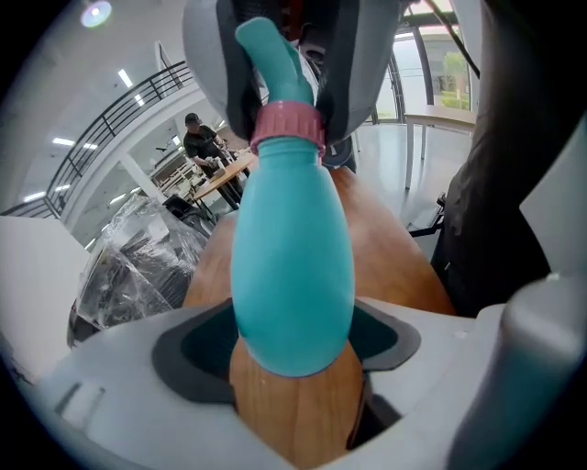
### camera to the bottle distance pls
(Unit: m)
0.051

